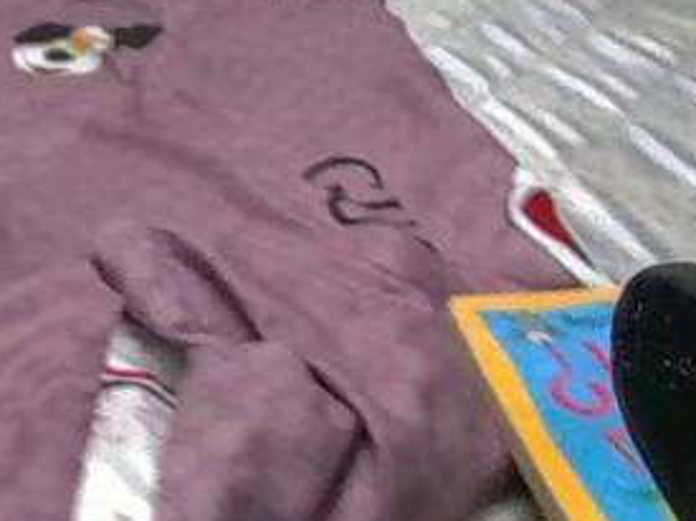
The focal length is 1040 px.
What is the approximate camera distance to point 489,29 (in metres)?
0.90

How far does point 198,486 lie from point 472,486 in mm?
104

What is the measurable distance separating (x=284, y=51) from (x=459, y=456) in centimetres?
47.7

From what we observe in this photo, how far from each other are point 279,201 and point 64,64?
0.32m

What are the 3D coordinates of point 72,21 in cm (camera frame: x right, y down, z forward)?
(-24.0, -20.7, 86.4)

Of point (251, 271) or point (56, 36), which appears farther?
point (56, 36)

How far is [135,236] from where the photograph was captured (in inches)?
15.99

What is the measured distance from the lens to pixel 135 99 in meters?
0.71

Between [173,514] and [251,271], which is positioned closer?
[173,514]

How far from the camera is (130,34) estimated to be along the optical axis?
83.5 cm

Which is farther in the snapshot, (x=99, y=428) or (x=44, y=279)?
(x=44, y=279)

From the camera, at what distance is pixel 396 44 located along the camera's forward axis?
793 mm

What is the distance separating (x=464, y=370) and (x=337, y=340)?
0.06m

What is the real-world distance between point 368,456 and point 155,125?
38.5 cm

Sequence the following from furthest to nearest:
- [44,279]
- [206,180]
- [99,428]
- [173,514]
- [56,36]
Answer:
[56,36], [206,180], [44,279], [99,428], [173,514]

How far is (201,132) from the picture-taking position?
646 mm

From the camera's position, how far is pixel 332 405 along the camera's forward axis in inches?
13.40

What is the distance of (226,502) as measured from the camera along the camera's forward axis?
0.31 meters

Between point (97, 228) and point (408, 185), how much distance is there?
0.17 meters

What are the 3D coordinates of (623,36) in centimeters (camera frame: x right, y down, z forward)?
(22.1, -18.4, 86.4)

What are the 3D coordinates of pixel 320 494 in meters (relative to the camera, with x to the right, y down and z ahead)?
(-0.010, 0.072, 0.319)

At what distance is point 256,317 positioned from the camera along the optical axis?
0.38 metres

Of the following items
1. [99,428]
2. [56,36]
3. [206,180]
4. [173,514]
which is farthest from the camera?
[56,36]
